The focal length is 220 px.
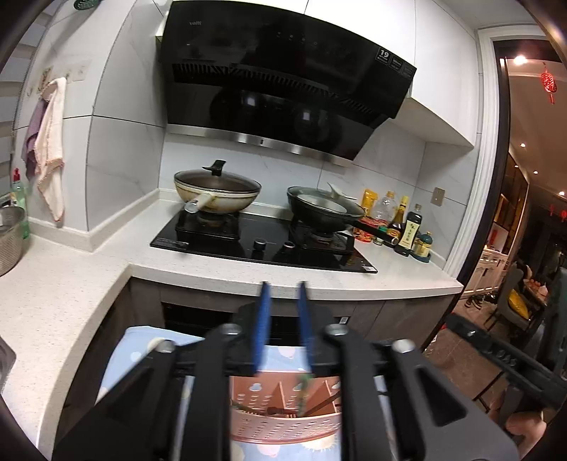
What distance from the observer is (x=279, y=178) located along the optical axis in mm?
1038

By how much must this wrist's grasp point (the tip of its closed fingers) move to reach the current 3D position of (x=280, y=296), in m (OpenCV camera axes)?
(-0.008, 0.138, 0.422)

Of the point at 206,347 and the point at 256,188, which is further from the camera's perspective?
the point at 256,188

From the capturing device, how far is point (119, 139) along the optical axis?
478 millimetres

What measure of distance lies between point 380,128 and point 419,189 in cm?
45.5

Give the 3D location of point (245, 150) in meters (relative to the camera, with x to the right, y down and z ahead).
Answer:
(-0.176, -0.374, 0.959)

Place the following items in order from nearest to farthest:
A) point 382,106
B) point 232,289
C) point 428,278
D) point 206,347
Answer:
point 206,347, point 232,289, point 382,106, point 428,278

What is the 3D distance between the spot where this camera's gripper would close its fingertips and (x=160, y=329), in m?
0.36

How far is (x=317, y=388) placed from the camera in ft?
0.79

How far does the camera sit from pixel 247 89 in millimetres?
699

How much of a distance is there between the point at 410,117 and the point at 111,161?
47.84 inches

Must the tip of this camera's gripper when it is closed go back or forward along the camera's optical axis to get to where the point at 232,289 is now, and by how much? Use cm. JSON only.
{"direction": "forward", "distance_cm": 38.9}

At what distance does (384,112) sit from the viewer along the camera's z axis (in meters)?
0.67

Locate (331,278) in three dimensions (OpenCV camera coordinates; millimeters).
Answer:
(144, 144, 632)

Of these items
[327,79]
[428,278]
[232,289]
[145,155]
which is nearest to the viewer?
[232,289]

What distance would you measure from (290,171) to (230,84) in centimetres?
50.7

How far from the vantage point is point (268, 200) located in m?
1.07

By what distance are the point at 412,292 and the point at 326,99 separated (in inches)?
31.20

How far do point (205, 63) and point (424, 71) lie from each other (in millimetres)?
822

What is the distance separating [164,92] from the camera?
0.68m

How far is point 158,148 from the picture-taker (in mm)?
827

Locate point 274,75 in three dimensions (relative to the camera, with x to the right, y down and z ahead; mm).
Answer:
(-29, -505, 578)

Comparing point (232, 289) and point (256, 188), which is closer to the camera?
point (232, 289)

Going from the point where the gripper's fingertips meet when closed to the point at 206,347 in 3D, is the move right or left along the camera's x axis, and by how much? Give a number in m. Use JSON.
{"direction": "left", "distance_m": 0.027}

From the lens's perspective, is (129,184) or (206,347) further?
(129,184)

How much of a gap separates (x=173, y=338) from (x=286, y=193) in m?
0.85

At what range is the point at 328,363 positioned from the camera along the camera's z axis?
6.4cm
